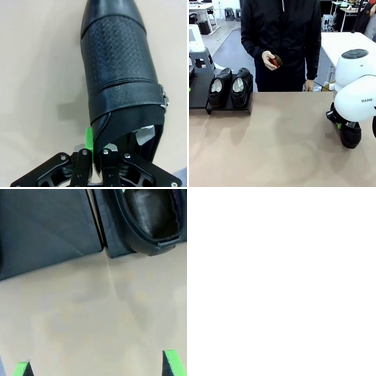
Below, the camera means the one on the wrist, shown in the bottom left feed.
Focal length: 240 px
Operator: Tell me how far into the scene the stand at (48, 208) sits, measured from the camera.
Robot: About 315 mm from the camera.
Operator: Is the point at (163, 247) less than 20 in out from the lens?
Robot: Yes.
